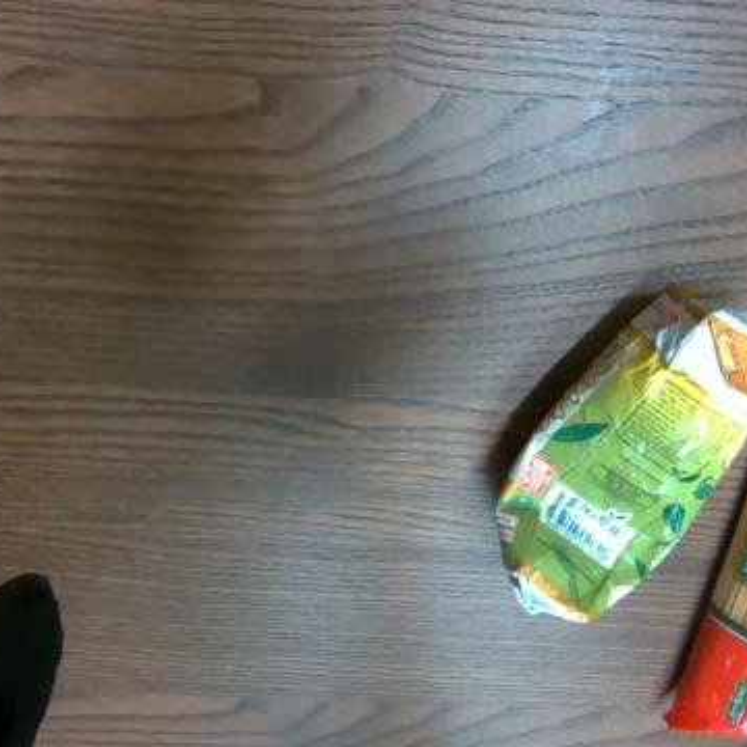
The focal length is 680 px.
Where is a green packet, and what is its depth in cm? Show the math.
Location: (638, 438)
Edges: (519, 601), (741, 305)
Apparent size = sqrt((741 - 519)^2 + (601 - 305)^2) = 370 px
True size ≈ 13.8 cm
Depth = focal length * true size / apparent size = 680 * 13.8 / 370 = 25.4 cm
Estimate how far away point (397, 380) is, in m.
0.285
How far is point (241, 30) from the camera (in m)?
0.242
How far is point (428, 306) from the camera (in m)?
0.275
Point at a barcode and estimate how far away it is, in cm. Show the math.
Location: (596, 530)
Edges: (547, 497), (623, 545)
Apparent size = sqrt((623 - 547)^2 + (545 - 497)^2) = 90 px
True size ≈ 3.5 cm
Depth = focal length * true size / apparent size = 680 * 3.5 / 90 = 26.4 cm
